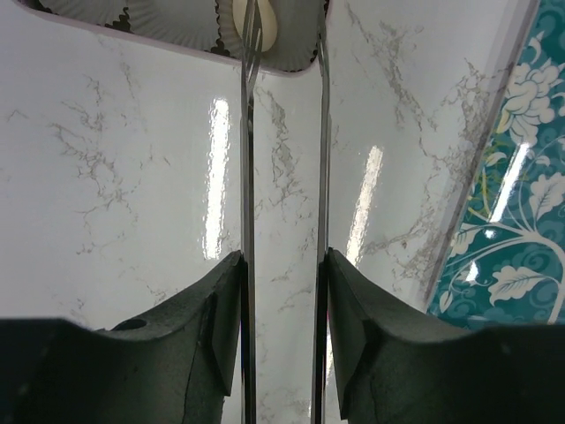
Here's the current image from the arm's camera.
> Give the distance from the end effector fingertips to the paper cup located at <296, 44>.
16.9 centimeters
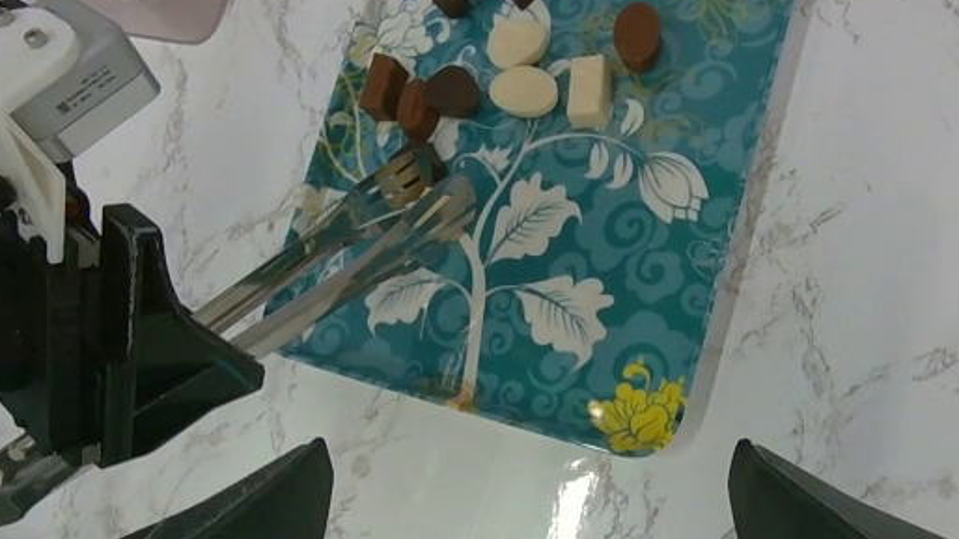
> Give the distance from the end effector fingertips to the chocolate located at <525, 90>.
30.0 centimeters
